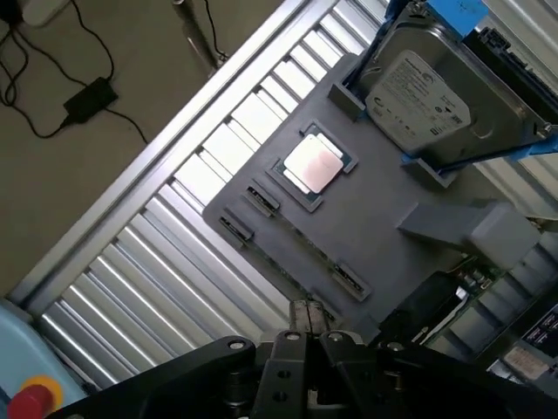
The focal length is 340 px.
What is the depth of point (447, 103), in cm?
20.6
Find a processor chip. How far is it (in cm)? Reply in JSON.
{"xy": [315, 161], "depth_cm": 30.3}
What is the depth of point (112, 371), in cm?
33.6
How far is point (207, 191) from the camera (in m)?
0.328
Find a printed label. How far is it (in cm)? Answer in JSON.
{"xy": [411, 102], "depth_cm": 23.4}
